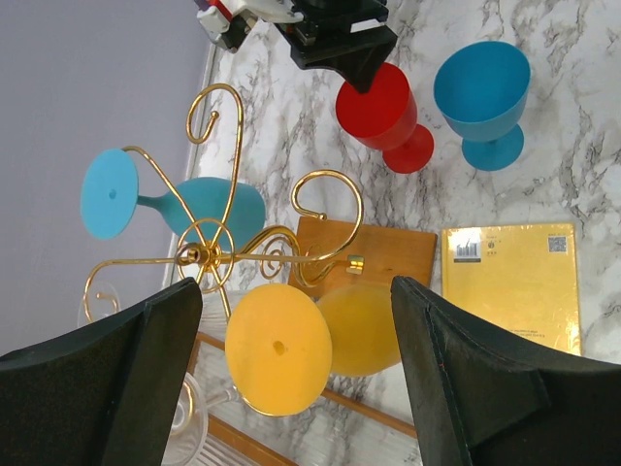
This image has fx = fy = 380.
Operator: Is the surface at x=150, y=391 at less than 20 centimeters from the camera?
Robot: yep
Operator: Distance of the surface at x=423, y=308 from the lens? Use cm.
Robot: 11.0 centimeters
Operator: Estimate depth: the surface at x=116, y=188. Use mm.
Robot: 311 millimeters
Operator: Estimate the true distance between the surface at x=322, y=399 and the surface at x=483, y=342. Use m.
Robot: 0.534 meters
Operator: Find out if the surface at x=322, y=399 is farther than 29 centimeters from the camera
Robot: yep
